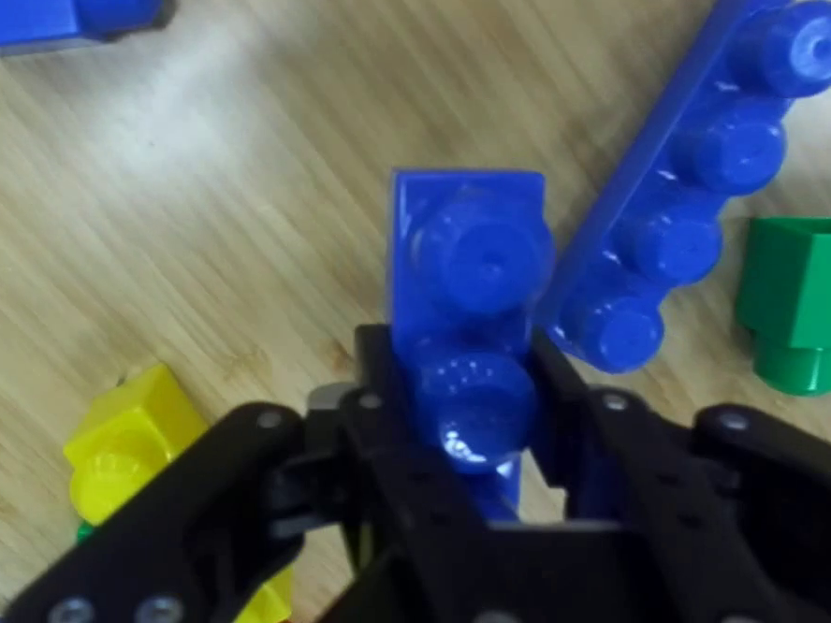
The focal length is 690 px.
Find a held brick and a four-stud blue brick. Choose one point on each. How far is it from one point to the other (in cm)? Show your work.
Held brick: pixel (482, 258), depth ≈ 12.9 cm
Four-stud blue brick: pixel (670, 203), depth ≈ 20.8 cm
Offset in the image plane ≈ 7.7 cm
Depth offset = 20.8 - 12.9 = 7.9 cm
Total distance = √(offset in the image plane² + depth offset²) = √(7.7² + 7.9²) = 11.0 cm
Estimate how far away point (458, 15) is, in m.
0.220
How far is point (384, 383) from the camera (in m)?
0.135
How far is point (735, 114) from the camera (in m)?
0.198
